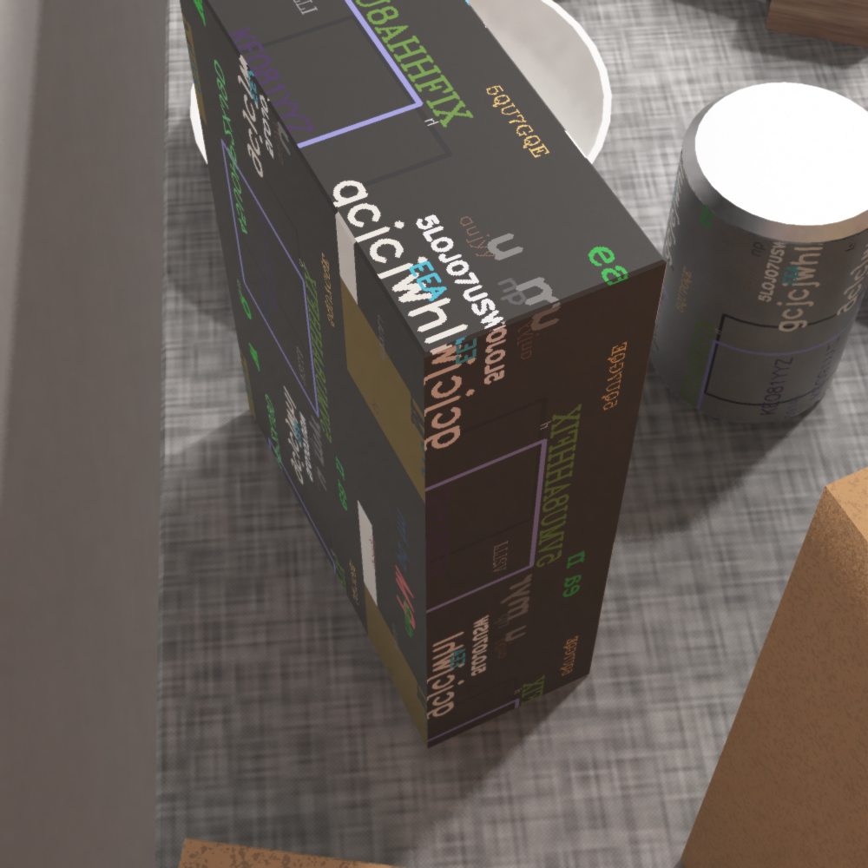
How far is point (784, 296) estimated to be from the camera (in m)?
0.517

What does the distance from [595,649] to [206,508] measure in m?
0.151

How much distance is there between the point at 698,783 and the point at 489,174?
23.6 cm

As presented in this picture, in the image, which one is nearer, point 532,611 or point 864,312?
point 532,611

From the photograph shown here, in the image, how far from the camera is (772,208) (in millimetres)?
498

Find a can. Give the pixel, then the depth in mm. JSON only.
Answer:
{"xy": [764, 252], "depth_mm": 502}

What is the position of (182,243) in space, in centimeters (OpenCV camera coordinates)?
(-10.4, -7.9, 63.6)

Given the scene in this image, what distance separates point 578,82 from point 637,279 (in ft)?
1.050

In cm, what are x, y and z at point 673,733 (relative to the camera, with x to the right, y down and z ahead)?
(8.0, 10.0, 51.2)

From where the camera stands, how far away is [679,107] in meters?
0.681

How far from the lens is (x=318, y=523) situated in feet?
1.770

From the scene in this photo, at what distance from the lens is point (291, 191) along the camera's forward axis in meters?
0.389

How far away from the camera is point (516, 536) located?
419 millimetres

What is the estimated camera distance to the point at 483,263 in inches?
13.68

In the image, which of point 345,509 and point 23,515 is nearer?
point 345,509

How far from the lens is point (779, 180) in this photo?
505 mm

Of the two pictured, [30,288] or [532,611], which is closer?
[532,611]

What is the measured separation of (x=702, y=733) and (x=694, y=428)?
125 millimetres
